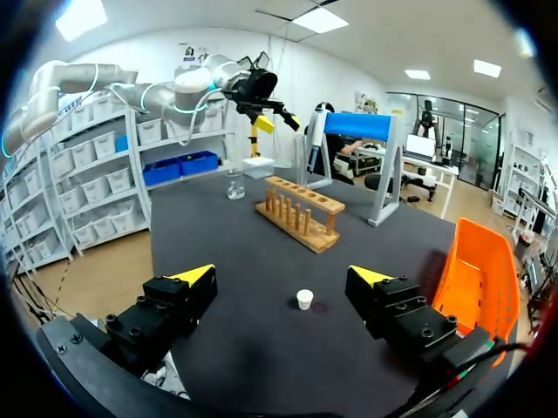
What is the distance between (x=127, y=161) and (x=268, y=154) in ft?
6.850

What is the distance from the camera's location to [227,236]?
1.305 ft

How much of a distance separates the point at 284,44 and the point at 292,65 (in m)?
0.443

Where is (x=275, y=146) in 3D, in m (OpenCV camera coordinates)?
(-0.124, -0.927, 2.919)

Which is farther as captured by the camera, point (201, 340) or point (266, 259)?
point (266, 259)

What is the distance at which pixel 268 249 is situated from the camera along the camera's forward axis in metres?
0.356

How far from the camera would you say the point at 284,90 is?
2655 mm

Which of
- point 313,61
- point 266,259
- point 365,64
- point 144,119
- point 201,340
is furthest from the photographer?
point 365,64

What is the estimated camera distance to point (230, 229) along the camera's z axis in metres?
0.425

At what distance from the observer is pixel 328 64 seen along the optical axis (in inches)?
115.68

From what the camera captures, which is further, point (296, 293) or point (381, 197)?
point (381, 197)

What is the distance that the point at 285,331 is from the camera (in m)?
0.196

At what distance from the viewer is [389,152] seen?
365 millimetres

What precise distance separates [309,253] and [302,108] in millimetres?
3220

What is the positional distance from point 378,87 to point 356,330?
6075 mm

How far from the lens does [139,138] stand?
1397 mm

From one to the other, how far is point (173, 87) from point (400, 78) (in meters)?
5.442

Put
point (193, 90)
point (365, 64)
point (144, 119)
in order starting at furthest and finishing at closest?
point (365, 64)
point (144, 119)
point (193, 90)

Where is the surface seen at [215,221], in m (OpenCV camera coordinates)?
(-0.175, 0.048, 0.459)

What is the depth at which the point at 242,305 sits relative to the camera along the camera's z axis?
9.24 inches

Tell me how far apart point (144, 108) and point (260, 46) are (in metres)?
2.710

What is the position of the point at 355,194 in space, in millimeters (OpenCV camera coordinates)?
(248, -30, 594)

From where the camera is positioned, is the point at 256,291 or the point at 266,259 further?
the point at 266,259
